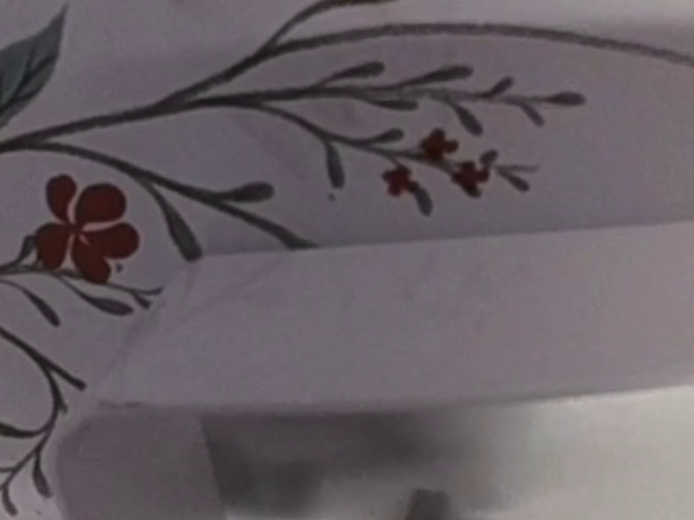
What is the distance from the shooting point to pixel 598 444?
0.100m

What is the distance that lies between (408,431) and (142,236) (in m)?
0.045

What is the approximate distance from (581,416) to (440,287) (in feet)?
0.115

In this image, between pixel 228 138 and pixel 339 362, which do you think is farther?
pixel 228 138

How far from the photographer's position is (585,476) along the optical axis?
0.103 meters

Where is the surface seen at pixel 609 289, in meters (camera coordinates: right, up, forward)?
(0.028, -0.003, 0.075)

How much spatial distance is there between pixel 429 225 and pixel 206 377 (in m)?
0.038

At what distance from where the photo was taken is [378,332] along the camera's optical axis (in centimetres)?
7.2

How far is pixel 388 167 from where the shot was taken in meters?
0.089

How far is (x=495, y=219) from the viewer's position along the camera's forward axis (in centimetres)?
9.1

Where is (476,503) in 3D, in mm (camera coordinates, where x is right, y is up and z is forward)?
(19, -37, 106)

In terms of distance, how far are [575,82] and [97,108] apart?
6.0cm

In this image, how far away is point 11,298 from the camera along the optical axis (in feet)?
0.330

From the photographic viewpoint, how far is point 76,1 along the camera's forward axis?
84mm

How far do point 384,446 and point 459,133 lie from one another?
0.046 meters

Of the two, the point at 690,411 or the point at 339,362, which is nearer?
the point at 339,362

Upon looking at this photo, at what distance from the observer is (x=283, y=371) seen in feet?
0.217

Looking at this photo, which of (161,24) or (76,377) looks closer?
(161,24)

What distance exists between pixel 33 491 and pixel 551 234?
94 mm

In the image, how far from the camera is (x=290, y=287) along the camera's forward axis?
0.273 feet

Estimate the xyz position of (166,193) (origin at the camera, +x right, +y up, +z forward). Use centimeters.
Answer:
(-2.4, 0.8, 9.3)
